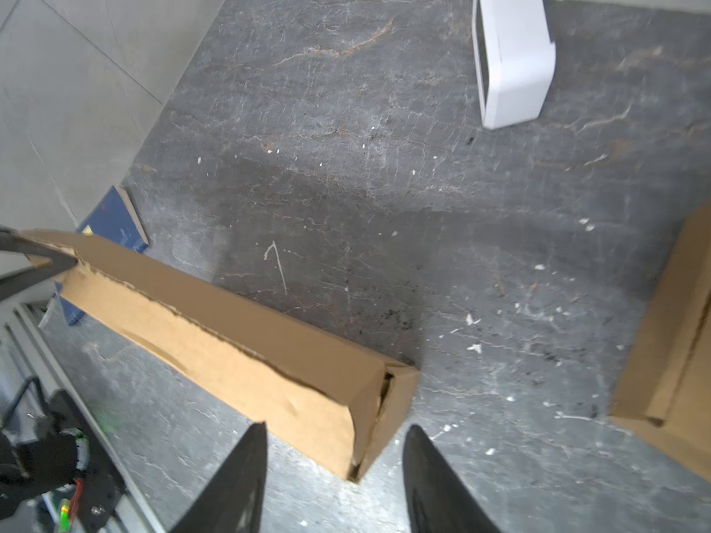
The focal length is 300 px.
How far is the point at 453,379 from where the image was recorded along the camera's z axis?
285 millimetres

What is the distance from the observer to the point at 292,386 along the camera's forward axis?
5.75 inches

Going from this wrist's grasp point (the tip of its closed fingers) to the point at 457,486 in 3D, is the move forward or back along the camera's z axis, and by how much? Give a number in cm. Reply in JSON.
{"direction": "back", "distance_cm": 2.7}

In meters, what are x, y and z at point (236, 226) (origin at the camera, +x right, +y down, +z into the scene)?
(-0.166, -0.051, 0.402)

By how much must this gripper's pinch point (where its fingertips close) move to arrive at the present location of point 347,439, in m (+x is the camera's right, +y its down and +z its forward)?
(0.004, 0.023, 0.042)

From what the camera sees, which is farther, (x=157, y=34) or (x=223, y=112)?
(x=157, y=34)

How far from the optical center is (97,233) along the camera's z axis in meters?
0.47

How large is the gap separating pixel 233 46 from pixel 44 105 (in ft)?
1.02

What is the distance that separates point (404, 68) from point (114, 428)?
589 millimetres

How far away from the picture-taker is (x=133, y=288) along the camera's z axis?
0.20 metres

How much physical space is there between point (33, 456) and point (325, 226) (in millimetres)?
430

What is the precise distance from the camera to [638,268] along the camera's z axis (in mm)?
266

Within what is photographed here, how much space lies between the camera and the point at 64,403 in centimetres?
41.3

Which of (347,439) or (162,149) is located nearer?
(347,439)

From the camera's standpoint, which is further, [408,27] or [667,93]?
[408,27]

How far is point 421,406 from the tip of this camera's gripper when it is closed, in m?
0.22

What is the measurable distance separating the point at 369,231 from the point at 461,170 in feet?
0.38

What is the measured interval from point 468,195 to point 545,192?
0.222 feet

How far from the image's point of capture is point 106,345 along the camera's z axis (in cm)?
42.7

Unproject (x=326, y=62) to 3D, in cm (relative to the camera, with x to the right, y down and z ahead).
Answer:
(-4.2, -26.6, 41.7)

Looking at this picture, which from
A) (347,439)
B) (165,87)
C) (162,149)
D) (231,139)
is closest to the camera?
(347,439)

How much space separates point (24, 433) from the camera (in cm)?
42.6

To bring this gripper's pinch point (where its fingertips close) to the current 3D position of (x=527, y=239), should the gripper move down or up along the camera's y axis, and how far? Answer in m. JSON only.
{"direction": "up", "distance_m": 0.075}

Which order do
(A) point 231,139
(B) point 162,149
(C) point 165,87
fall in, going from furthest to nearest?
(C) point 165,87 → (B) point 162,149 → (A) point 231,139

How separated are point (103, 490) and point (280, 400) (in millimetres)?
408

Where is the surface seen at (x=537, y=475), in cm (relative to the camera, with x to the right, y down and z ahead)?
(14.6, 15.9, 25.4)

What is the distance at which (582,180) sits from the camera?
0.959ft
